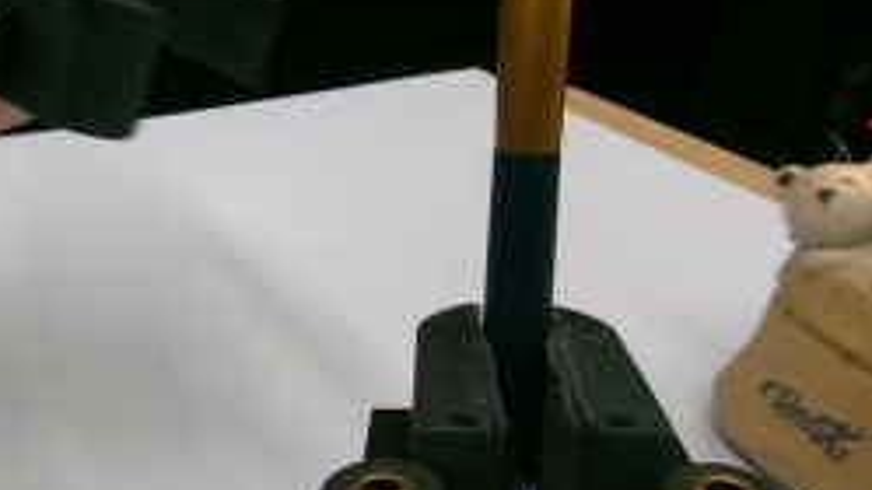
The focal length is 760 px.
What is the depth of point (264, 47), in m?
0.173
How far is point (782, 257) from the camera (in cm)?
39.0
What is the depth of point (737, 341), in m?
0.321
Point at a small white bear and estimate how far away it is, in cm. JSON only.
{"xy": [838, 194], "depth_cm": 20.5}
